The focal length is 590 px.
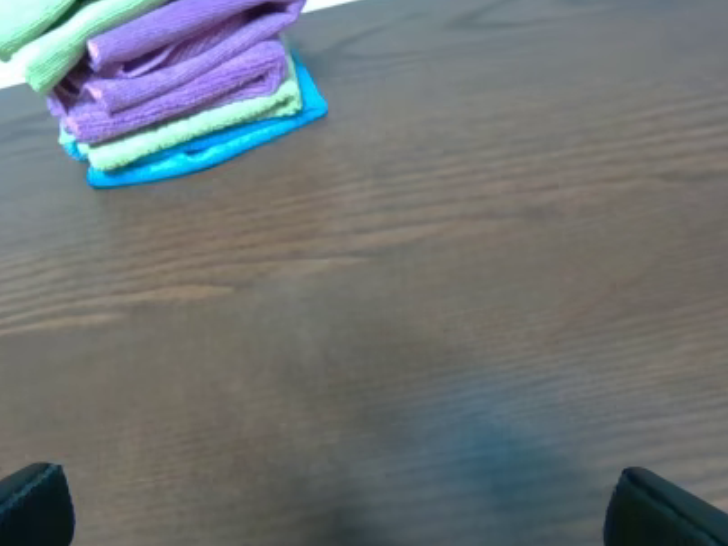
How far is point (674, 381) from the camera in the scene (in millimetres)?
242

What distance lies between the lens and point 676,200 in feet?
1.03

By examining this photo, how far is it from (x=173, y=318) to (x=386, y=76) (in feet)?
0.83

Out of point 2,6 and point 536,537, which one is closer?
point 536,537

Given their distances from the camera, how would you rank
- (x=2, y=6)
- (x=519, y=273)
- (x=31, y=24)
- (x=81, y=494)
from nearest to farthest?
1. (x=81, y=494)
2. (x=519, y=273)
3. (x=31, y=24)
4. (x=2, y=6)

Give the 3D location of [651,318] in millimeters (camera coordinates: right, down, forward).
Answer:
(127, 20, 266)

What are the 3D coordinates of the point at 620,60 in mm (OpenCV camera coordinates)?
(177, -147, 416)

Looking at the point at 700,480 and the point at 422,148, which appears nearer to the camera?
the point at 700,480

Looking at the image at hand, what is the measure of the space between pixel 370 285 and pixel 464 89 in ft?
0.63

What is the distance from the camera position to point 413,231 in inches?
12.83

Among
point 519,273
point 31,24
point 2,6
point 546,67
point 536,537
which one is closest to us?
point 536,537

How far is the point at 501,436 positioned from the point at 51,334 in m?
0.24

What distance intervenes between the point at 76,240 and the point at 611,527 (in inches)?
14.03

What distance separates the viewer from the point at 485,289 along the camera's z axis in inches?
11.40

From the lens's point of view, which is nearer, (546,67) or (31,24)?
(31,24)

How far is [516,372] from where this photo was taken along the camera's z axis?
25.5 cm

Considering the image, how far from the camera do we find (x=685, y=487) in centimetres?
21.3

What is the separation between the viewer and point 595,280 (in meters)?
0.28

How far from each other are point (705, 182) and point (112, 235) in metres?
0.34

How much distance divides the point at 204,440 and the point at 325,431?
54mm

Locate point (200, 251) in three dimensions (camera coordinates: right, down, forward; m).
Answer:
(-0.096, -0.013, 0.339)

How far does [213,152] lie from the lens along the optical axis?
1.301 ft

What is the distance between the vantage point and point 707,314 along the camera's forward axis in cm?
26.2
